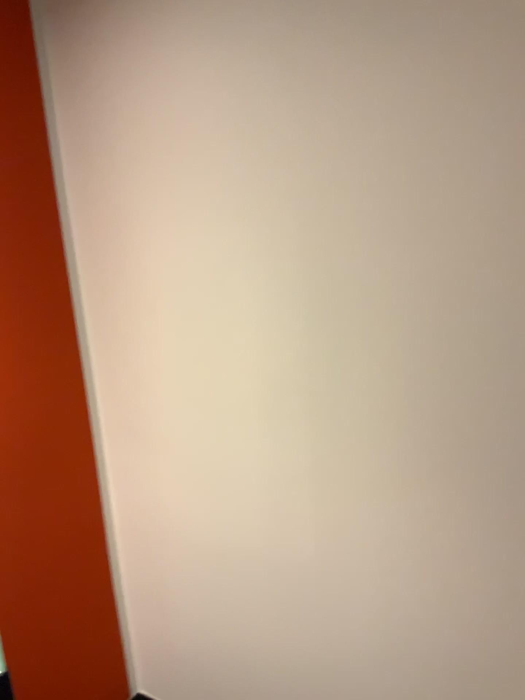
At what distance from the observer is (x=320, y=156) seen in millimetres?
1109

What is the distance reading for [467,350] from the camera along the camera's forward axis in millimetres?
1027

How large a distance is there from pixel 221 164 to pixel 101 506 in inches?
39.3

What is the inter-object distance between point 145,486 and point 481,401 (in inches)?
35.8

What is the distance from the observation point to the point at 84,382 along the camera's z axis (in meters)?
1.58

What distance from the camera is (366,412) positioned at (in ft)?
3.81

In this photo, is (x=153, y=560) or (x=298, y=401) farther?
(x=153, y=560)

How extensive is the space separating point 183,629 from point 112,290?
0.93 m

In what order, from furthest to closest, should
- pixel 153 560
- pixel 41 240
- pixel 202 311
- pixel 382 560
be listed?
1. pixel 153 560
2. pixel 41 240
3. pixel 202 311
4. pixel 382 560

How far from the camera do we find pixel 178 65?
1238 mm

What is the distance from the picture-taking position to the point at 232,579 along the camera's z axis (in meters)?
1.44

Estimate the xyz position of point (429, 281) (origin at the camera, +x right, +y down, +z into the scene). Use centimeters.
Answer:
(30, -11, 104)

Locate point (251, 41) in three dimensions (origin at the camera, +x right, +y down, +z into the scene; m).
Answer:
(-0.02, -0.59, 1.14)

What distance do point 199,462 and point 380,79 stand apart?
930 mm

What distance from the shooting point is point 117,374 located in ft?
4.96

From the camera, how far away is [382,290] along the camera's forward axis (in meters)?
1.09

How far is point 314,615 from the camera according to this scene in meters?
1.33

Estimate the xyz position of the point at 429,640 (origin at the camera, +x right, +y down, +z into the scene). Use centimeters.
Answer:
(34, 61, 118)

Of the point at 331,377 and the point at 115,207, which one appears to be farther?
the point at 115,207

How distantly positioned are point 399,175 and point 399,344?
0.31m

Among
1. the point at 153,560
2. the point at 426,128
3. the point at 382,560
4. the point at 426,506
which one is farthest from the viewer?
the point at 153,560

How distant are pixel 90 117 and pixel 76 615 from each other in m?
1.29

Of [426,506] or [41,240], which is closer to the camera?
[426,506]
